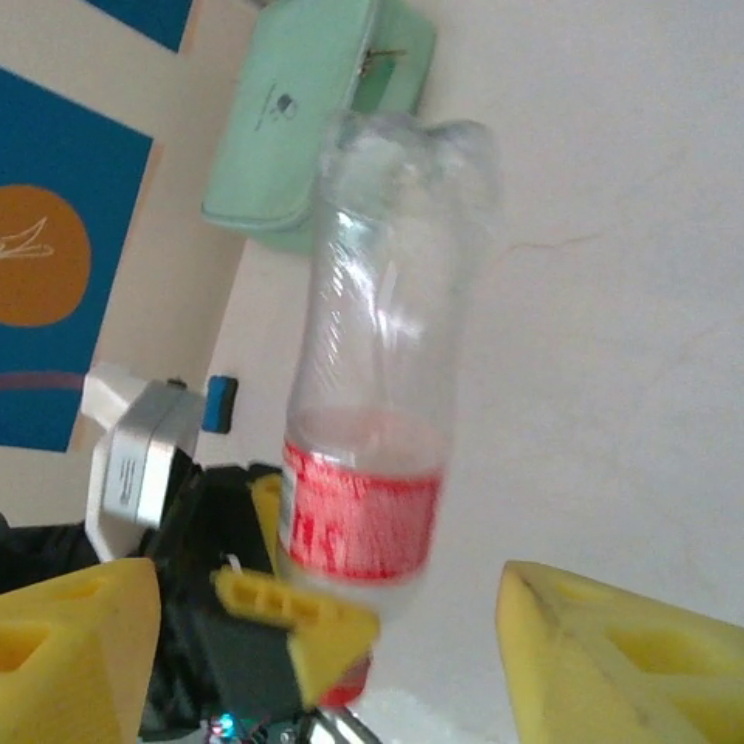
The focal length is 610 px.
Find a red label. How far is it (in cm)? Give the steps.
Pixel: (355, 526)
Edge pixels: (282, 505), (431, 533)
Apparent span = sqrt((431 - 282)^2 + (533 - 505)^2) = 152 px
Actual span ≈ 5.7 cm
Distance from the camera = focal length * actual span / apparent span = 610 * 5.7 / 152 = 22.9 cm
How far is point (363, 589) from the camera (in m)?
0.222
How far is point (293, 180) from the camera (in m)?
0.574
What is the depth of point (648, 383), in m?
0.382
